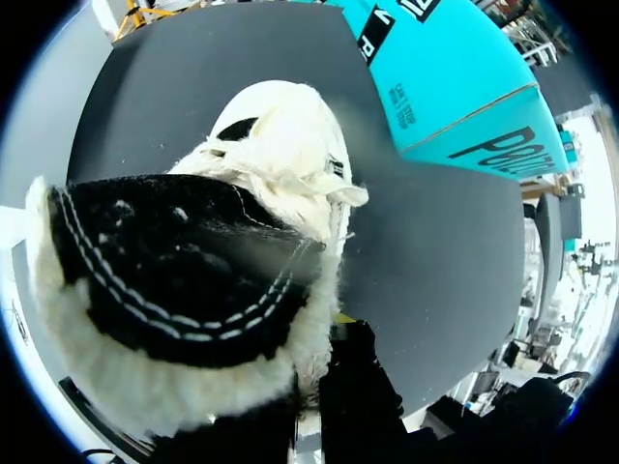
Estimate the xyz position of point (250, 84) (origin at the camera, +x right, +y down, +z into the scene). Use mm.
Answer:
(-58, -139, 153)

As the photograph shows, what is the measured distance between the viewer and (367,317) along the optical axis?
170mm

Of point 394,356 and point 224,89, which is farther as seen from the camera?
point 394,356

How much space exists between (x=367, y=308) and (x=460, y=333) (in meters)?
0.19

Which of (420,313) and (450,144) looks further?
(420,313)

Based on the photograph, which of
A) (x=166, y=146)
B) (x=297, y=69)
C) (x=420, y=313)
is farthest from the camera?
(x=420, y=313)

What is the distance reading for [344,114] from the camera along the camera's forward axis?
17.3 cm

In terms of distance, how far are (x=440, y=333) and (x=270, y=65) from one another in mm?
364

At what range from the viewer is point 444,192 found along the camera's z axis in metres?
0.20

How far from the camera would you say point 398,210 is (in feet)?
0.59

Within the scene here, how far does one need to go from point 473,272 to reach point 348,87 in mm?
280

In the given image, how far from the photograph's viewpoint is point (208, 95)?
0.14 meters

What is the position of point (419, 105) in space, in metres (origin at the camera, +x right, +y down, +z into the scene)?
(0.092, -0.105, 0.133)

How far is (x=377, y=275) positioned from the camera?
173 mm

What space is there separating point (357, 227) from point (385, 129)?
109 mm

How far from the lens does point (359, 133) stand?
175mm

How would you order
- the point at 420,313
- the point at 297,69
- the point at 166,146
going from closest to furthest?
the point at 166,146 < the point at 297,69 < the point at 420,313

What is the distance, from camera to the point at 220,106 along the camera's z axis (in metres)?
0.15

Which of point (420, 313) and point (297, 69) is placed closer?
point (297, 69)

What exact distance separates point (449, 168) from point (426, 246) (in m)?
0.11

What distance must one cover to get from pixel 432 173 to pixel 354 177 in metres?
0.10

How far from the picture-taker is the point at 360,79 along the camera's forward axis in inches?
7.10

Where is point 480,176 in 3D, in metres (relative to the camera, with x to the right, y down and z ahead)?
(0.255, -0.081, 0.223)
